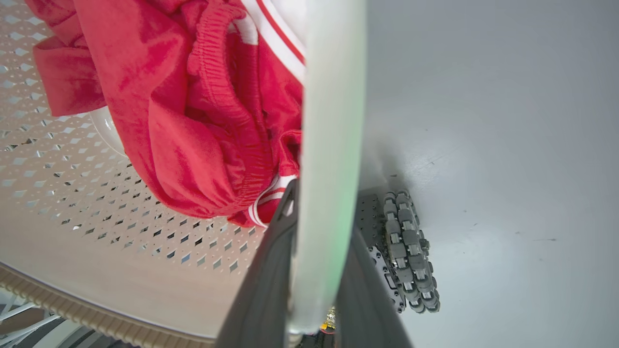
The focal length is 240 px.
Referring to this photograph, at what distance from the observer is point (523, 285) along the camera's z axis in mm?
484

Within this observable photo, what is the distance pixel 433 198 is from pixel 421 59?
0.248 meters

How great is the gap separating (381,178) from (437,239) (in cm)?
17.9

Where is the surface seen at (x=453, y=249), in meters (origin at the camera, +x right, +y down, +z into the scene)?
(0.302, 0.163, 0.487)

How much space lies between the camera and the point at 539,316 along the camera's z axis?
511 mm

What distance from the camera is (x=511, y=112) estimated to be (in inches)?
13.93

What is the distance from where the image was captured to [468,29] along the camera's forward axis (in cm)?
32.3

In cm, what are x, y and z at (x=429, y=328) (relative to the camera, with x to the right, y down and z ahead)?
(32.2, 41.5, 61.4)

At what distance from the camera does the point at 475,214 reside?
0.441m

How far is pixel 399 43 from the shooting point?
1.155 feet

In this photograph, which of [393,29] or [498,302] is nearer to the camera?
[393,29]

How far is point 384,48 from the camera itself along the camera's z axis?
36.0 cm

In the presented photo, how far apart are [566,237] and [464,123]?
30.4 cm

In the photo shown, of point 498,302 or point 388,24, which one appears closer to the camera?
point 388,24

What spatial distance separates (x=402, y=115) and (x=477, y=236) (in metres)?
0.290

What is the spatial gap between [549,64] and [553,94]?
0.148 ft

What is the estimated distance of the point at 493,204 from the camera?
16.65 inches

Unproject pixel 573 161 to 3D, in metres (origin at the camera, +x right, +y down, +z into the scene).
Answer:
(0.423, -0.015, 0.360)

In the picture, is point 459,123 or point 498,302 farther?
point 498,302

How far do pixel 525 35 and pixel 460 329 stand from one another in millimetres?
661

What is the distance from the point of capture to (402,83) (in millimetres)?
375
